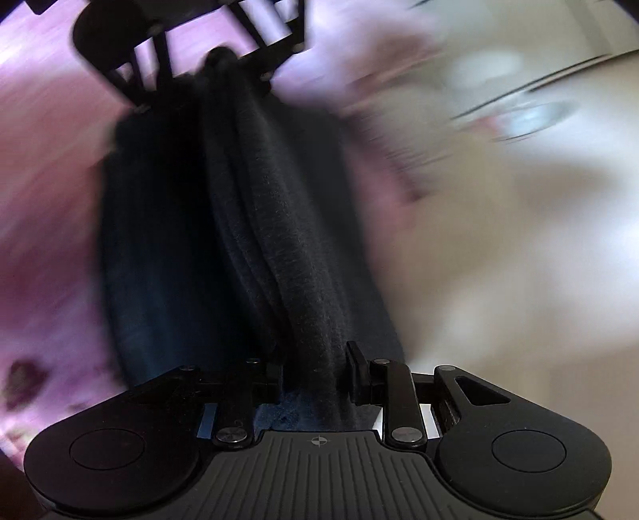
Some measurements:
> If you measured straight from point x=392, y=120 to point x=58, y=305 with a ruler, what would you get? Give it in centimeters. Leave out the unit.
77.5
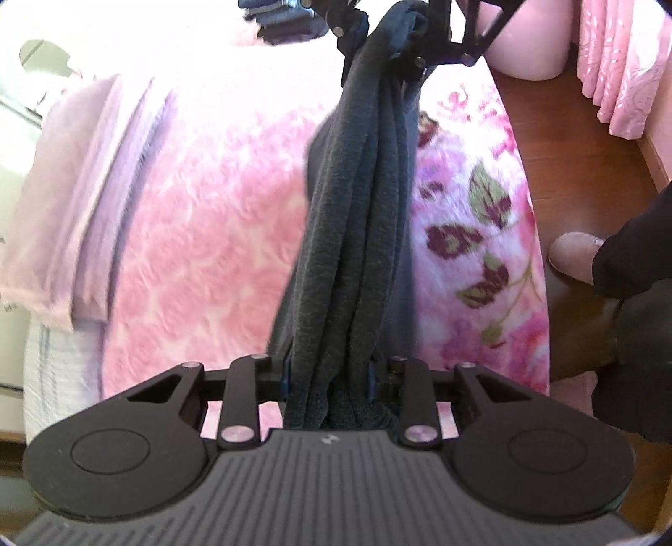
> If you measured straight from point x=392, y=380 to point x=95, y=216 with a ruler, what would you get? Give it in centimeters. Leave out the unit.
80.6
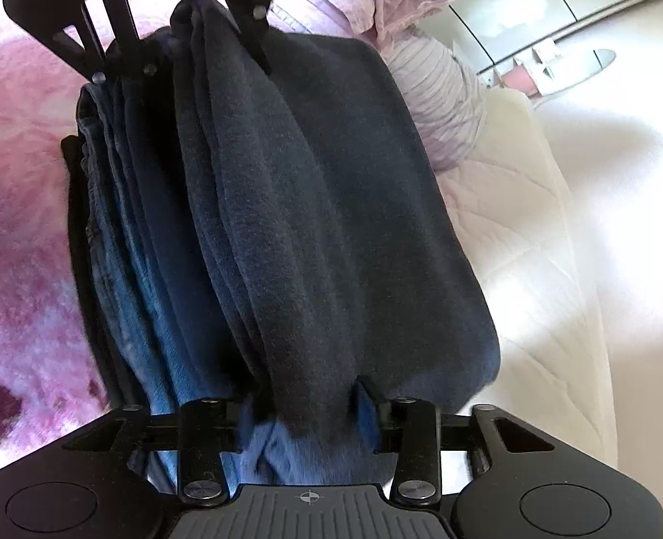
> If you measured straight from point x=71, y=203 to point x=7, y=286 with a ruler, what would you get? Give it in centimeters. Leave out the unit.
9.3
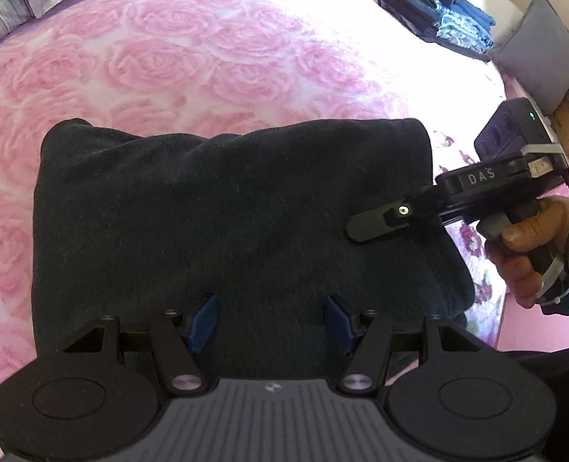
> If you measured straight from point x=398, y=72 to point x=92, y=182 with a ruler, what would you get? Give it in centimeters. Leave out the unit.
47.9
